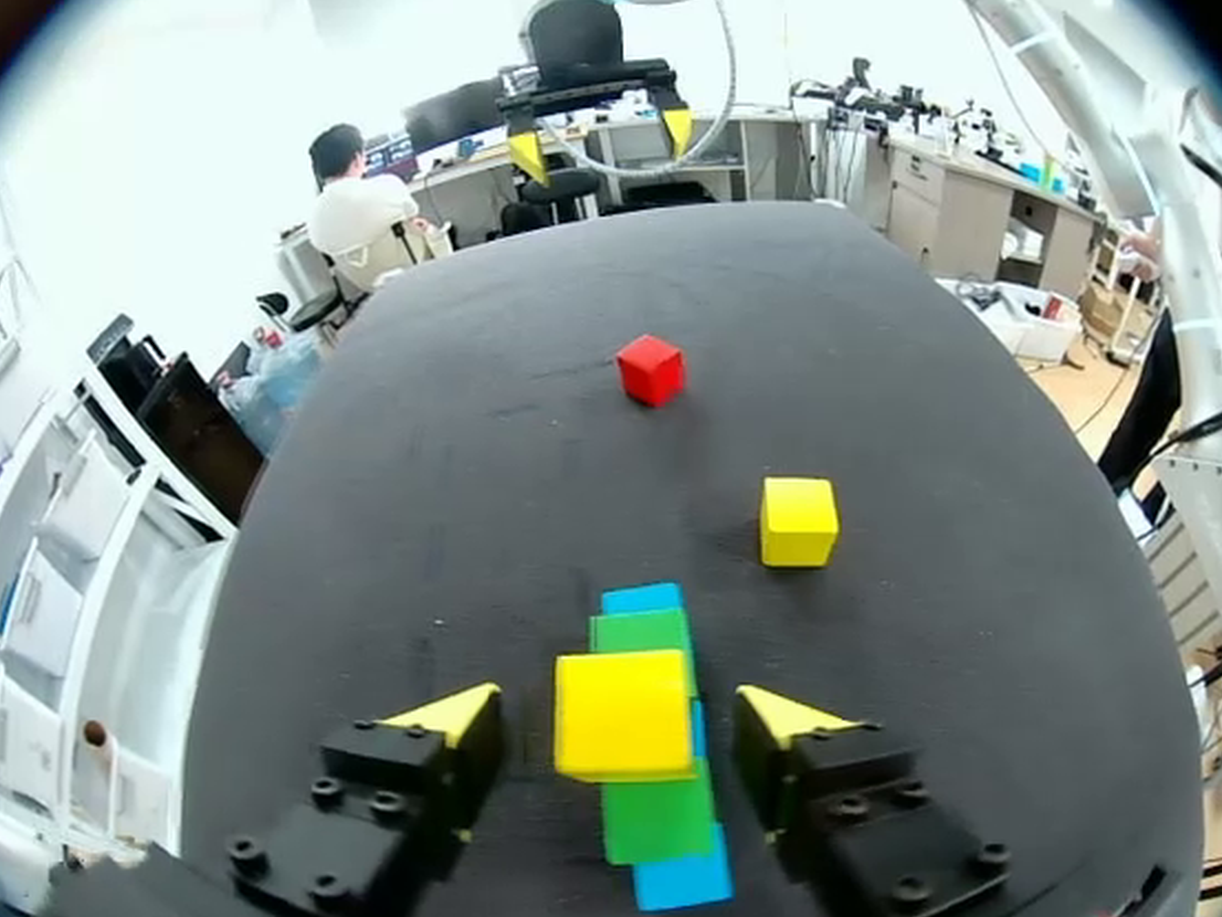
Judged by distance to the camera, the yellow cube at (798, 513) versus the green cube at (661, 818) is farther.
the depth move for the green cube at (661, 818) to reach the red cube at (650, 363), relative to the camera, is farther
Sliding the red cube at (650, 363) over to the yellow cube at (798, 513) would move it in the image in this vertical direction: down.
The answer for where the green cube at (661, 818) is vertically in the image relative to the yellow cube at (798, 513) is down.
